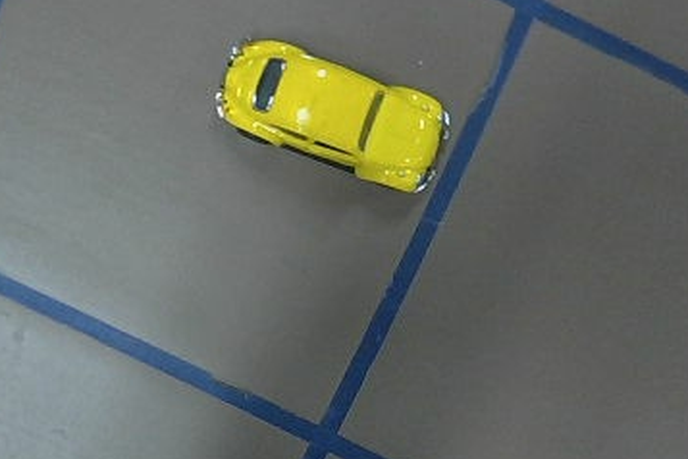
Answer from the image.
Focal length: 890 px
What's the car's width? Give it in mm. Leave out the unit.

45

From this vantage point, how far off is the car? Give it in mm. Leave out the unit.

410

How long is the car, as best you can tell? Give it in mm. Leave out the unit.

109

